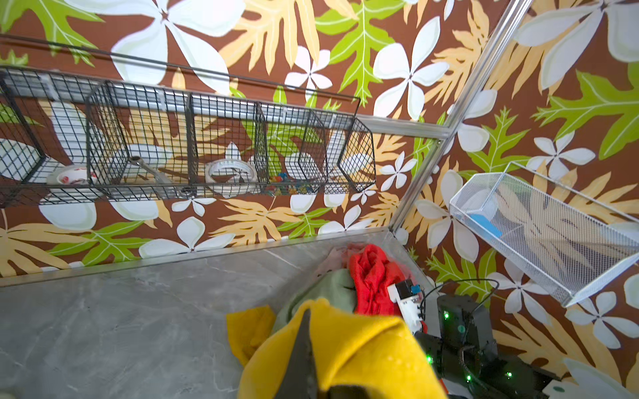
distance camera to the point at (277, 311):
543 mm
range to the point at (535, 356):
538 mm
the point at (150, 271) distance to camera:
542 mm
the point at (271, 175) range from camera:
575 mm
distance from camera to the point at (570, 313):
478 mm
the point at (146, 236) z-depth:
552 mm
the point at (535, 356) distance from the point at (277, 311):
631 mm
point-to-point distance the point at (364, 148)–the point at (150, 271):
620 mm
